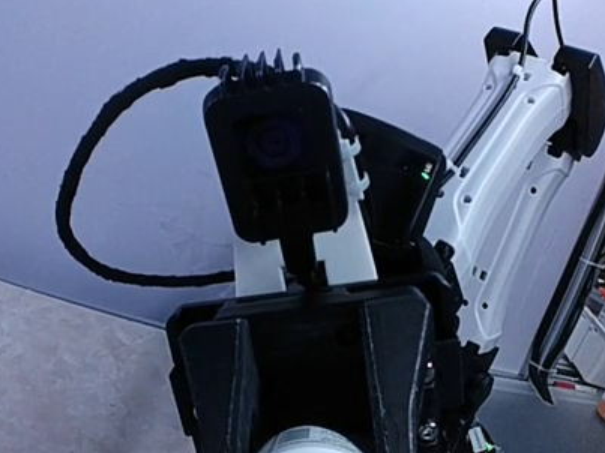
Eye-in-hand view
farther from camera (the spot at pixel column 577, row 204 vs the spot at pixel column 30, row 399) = spot at pixel column 577, row 204
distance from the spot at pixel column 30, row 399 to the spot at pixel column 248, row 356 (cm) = 38.8
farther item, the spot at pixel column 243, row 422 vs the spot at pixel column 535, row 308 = spot at pixel column 535, row 308
